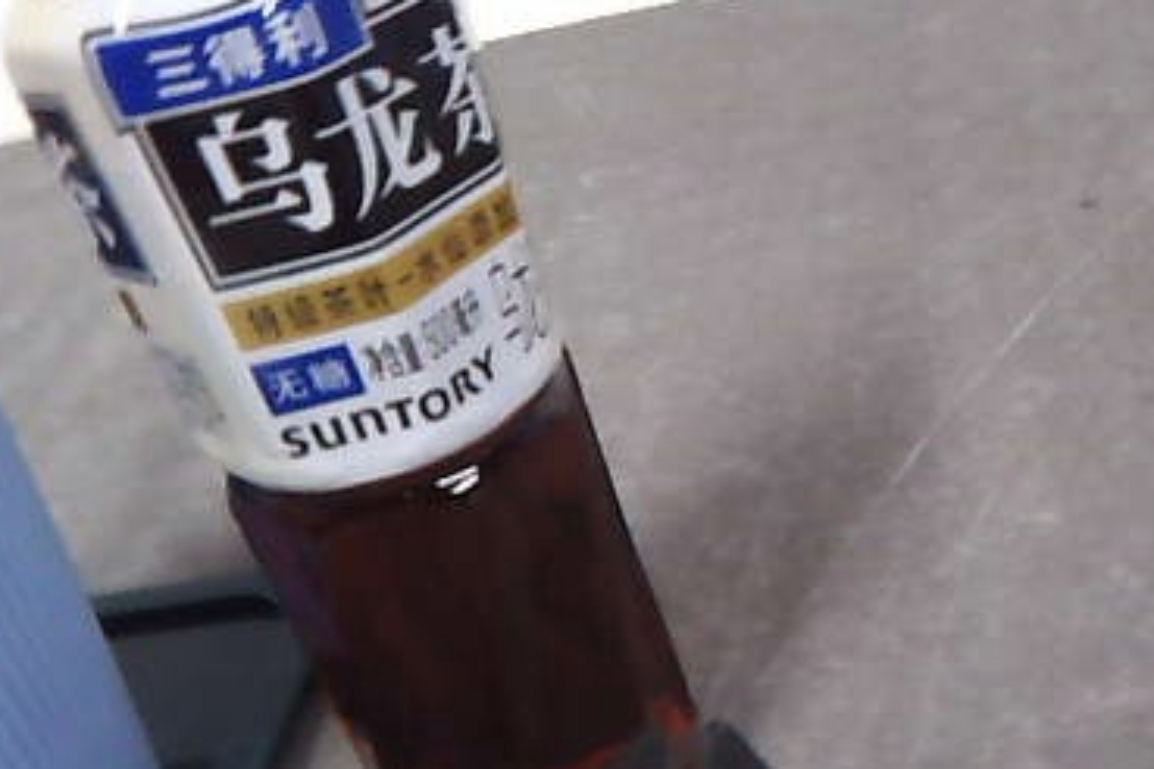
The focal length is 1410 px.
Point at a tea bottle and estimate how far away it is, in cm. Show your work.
Location: (345, 342)
Edges: (145, 339), (505, 164)
Apparent size = √((505 - 145)² + (339 - 164)²) = 400 px
Real size ≈ 5.6 cm
Depth = focal length · real size / apparent size = 1410 · 5.6 / 400 = 19.7 cm
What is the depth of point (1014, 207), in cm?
44.3
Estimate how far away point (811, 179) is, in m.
0.495
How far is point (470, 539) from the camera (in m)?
0.216
